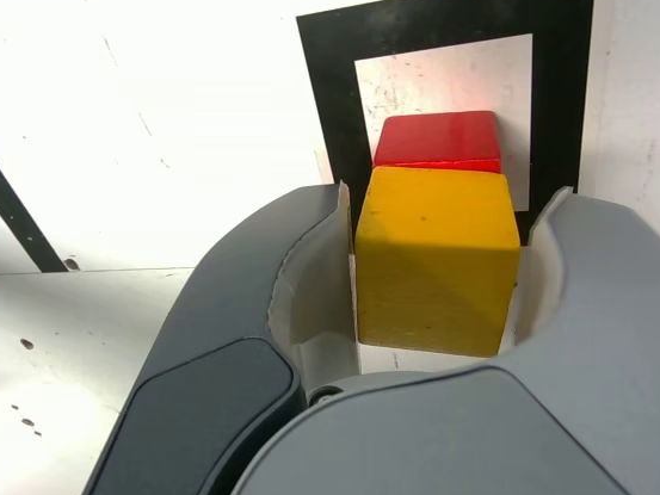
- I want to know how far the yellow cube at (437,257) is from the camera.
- The yellow cube at (437,257) sits about 0.114 m away.
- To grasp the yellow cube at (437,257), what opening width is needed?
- About 0.039 m.
